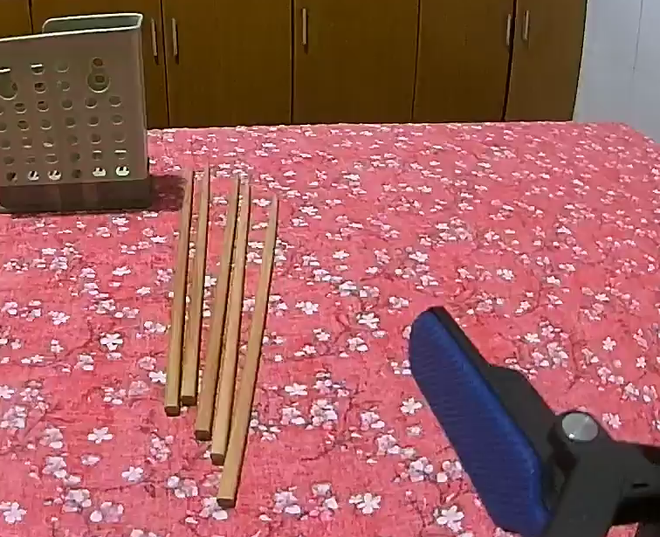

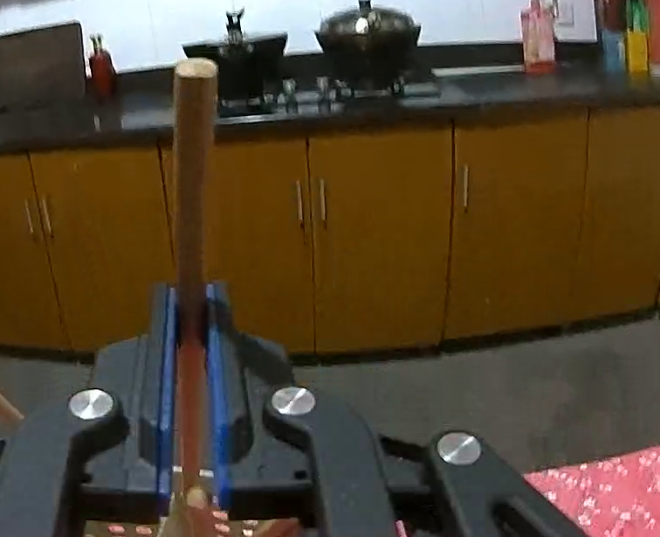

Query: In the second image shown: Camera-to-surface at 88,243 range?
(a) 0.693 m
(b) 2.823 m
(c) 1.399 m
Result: (c) 1.399 m
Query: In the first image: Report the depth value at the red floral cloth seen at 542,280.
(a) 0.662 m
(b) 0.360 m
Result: (b) 0.360 m
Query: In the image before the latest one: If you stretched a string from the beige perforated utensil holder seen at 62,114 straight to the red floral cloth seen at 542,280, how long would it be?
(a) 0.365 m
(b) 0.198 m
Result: (a) 0.365 m
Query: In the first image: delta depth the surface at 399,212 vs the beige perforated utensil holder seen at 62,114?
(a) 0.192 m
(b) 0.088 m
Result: (b) 0.088 m
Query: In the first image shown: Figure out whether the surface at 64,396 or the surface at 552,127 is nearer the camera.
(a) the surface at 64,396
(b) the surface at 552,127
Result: (a) the surface at 64,396
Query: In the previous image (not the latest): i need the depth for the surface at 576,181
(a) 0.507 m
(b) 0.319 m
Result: (a) 0.507 m
